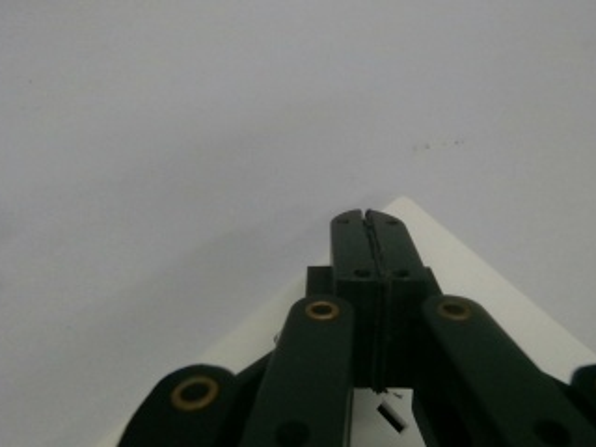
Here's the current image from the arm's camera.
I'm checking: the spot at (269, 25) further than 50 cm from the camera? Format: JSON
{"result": false}
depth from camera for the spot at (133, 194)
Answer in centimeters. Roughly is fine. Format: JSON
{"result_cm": 15}
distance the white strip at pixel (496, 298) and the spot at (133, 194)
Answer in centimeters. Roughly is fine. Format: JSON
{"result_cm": 13}
